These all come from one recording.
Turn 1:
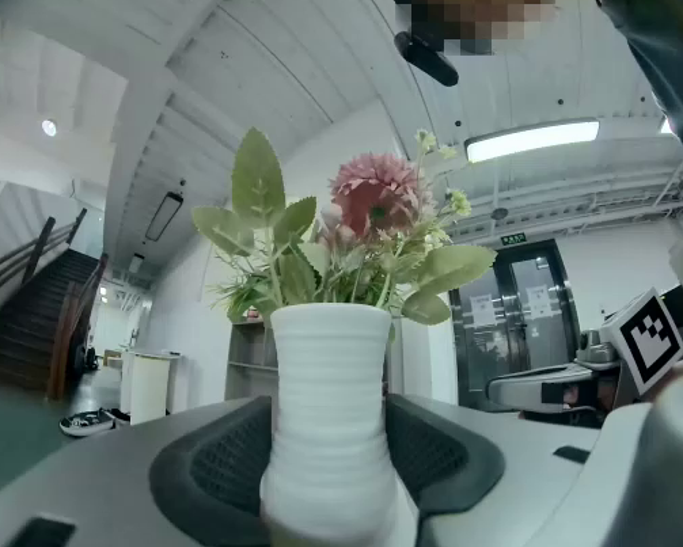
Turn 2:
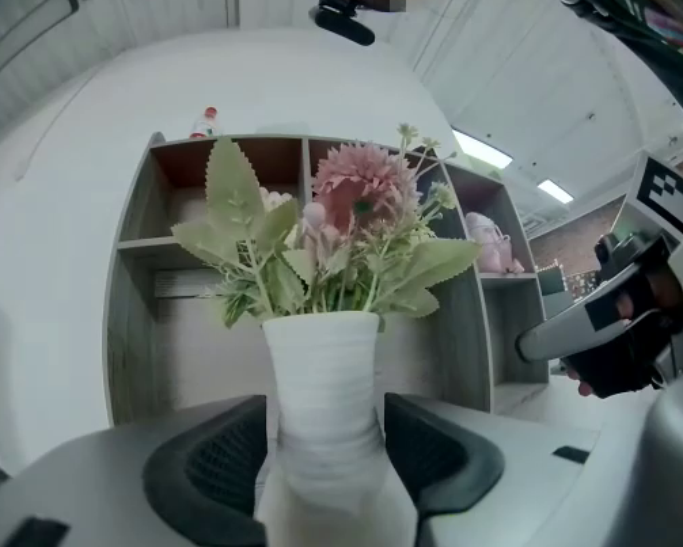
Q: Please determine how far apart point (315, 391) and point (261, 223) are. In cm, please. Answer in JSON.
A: {"estimate_cm": 8.1}
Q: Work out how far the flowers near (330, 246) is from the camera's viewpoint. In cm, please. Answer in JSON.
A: {"estimate_cm": 9.6}
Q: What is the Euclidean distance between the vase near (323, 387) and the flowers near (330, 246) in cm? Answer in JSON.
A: {"estimate_cm": 6.2}
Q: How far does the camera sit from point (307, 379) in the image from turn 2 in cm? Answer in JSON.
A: {"estimate_cm": 7.0}
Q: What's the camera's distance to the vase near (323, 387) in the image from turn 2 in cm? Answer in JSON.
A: {"estimate_cm": 6.9}
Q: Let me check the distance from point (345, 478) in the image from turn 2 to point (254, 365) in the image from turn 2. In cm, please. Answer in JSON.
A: {"estimate_cm": 32.2}
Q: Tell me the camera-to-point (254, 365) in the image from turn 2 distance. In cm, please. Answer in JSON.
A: {"estimate_cm": 32.4}
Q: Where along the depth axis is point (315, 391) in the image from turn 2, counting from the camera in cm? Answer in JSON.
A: {"estimate_cm": 6.9}
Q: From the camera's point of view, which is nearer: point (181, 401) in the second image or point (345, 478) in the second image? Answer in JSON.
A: {"estimate": "point (345, 478) in the second image"}
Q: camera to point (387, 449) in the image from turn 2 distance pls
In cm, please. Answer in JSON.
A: {"estimate_cm": 7.3}
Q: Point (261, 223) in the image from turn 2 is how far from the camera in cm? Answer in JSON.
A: {"estimate_cm": 9.7}
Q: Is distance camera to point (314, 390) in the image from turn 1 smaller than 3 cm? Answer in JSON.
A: {"estimate": false}
